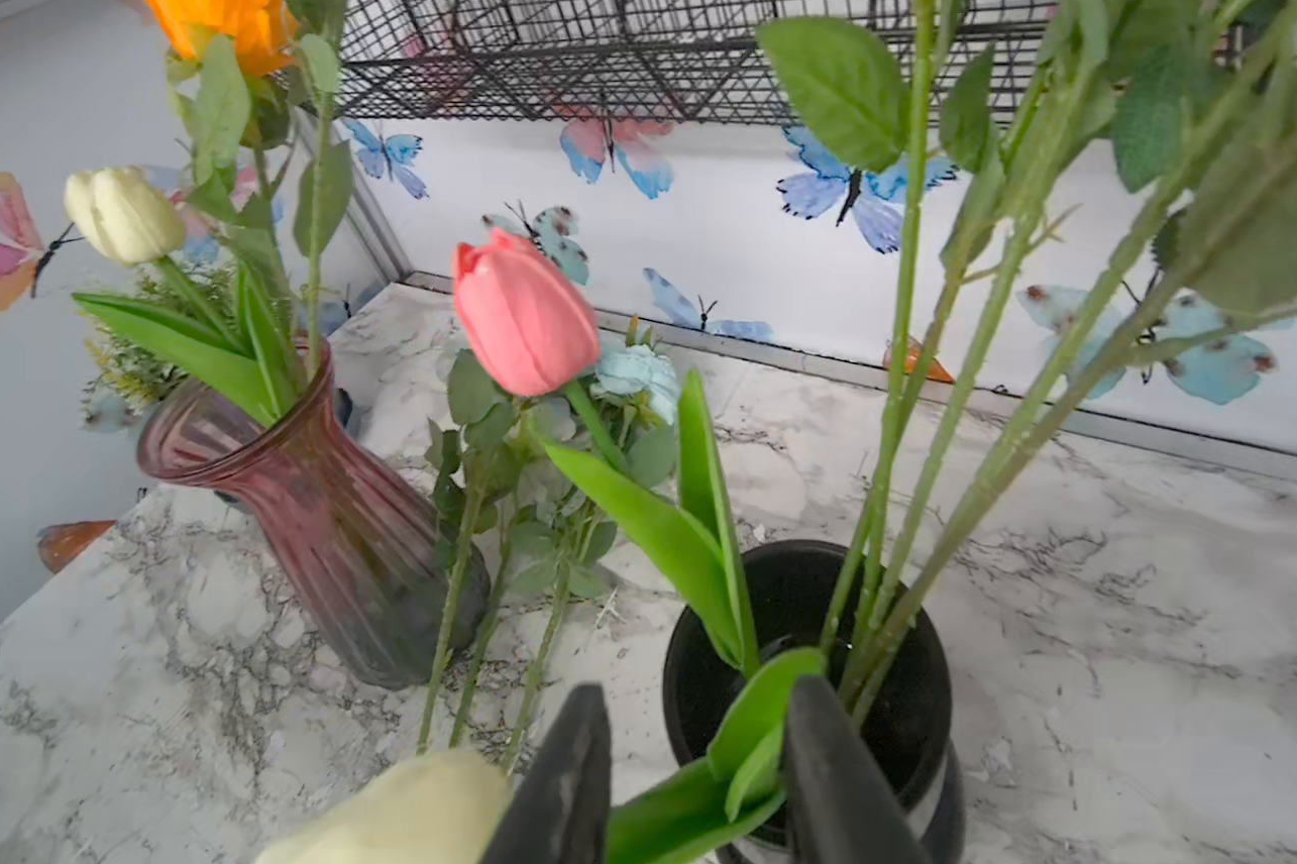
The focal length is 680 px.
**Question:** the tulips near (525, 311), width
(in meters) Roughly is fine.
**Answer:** 0.03 meters.

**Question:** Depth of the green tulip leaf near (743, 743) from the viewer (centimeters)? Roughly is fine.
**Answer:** 16 centimeters.

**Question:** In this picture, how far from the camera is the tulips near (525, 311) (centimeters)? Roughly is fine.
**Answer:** 18 centimeters.

